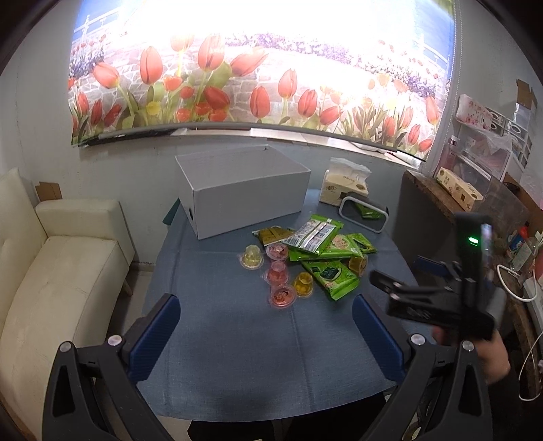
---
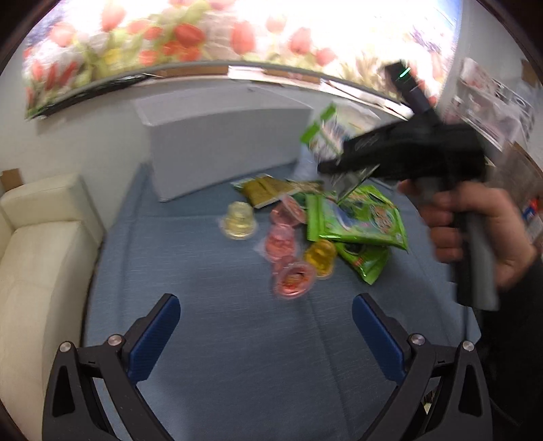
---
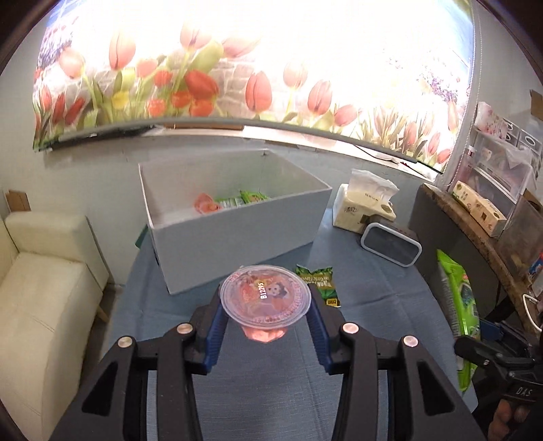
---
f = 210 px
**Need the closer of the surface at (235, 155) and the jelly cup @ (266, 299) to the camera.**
the jelly cup @ (266, 299)

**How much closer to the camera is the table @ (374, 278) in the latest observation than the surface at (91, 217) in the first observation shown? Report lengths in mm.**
297 millimetres

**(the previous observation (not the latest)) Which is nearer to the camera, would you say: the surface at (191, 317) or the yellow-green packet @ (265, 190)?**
the surface at (191, 317)

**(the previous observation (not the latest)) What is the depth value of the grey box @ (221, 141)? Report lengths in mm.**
270 millimetres

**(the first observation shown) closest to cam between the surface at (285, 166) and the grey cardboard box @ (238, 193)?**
the grey cardboard box @ (238, 193)

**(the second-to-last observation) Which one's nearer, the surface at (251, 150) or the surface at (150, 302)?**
the surface at (150, 302)

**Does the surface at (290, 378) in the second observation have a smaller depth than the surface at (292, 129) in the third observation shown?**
yes

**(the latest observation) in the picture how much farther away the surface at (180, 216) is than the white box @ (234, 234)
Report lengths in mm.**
135 millimetres

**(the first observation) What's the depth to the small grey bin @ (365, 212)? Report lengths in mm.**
522 millimetres

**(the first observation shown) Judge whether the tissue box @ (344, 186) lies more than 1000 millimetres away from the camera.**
no

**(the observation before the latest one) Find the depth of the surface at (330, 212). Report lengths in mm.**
265 millimetres

